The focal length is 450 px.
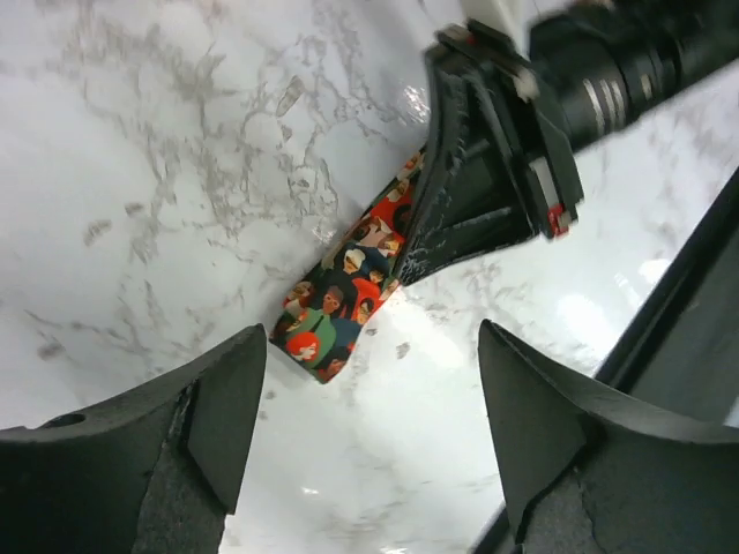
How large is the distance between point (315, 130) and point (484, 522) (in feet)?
0.939

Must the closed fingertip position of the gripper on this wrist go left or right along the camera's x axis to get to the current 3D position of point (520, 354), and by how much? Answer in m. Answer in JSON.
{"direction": "right", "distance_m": 0.037}

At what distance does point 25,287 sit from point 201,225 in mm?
86

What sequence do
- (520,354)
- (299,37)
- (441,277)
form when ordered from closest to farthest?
1. (520,354)
2. (299,37)
3. (441,277)

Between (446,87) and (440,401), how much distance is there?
195mm

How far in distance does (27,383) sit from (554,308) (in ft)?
1.072

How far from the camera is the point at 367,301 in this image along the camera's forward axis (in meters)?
0.255

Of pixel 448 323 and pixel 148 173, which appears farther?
pixel 448 323

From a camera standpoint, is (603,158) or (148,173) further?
(603,158)

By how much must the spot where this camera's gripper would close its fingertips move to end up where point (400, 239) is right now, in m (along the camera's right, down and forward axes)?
(0.015, -0.041, 0.104)

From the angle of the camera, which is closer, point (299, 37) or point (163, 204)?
point (163, 204)

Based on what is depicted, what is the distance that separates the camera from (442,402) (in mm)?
302

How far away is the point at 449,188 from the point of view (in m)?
0.224

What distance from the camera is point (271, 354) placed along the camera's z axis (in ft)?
0.849

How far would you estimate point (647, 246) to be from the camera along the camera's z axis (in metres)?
0.378

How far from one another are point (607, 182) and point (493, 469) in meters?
0.238

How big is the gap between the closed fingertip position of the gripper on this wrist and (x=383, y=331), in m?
0.137

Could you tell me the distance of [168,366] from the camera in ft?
0.780

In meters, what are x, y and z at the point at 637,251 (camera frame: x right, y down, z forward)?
(0.217, -0.023, 0.373)

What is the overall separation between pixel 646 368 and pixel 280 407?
0.303 m

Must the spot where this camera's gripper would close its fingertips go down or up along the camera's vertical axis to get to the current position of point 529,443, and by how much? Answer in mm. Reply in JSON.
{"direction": "down", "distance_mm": 19}

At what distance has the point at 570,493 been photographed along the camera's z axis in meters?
0.080

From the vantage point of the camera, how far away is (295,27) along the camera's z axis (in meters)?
0.263

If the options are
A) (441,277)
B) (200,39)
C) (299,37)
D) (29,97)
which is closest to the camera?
(29,97)

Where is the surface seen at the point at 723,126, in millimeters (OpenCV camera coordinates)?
(322, -142, 416)

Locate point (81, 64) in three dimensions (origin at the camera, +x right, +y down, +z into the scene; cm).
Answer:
(-14.6, -10.7, 22.2)

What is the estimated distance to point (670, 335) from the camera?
0.386 meters
